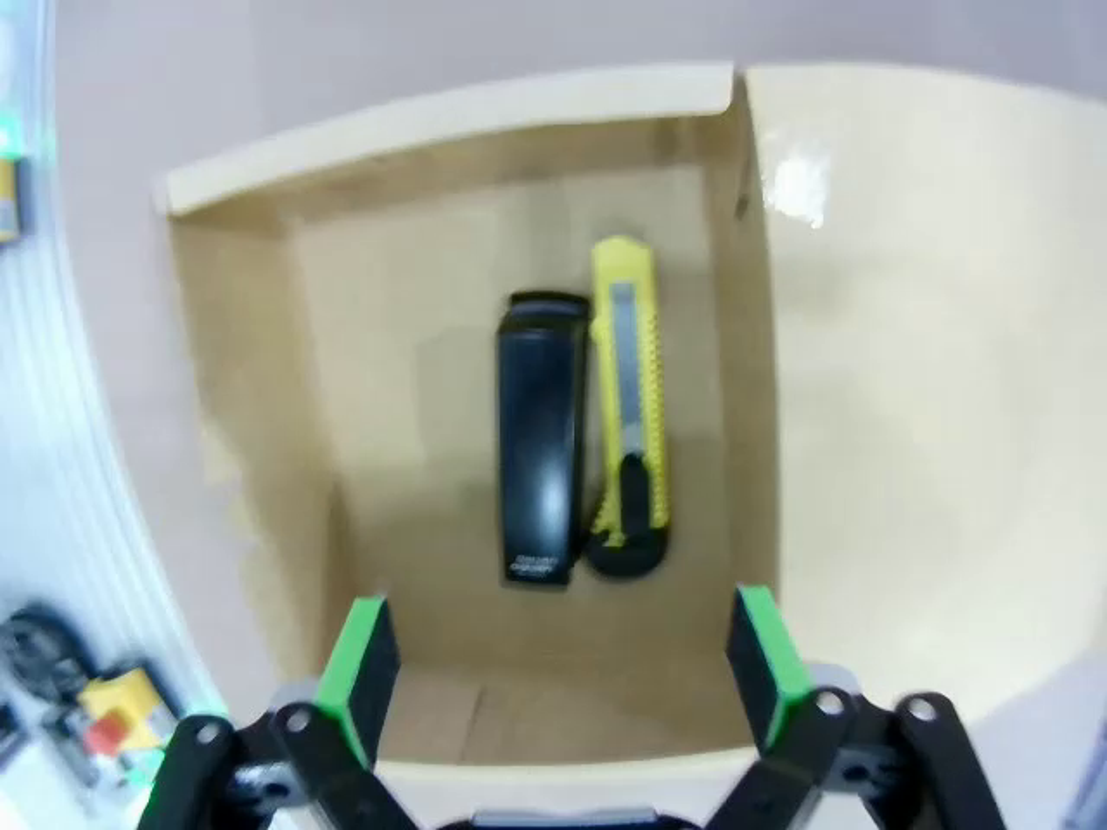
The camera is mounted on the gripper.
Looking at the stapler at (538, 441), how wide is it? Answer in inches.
1.3 in
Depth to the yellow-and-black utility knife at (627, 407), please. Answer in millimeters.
254 mm
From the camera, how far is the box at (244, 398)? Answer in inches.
8.7 in
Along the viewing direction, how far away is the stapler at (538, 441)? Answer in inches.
9.2 in
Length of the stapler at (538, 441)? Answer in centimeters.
11.8 cm
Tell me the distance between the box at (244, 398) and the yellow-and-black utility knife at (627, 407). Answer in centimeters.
15.2 cm
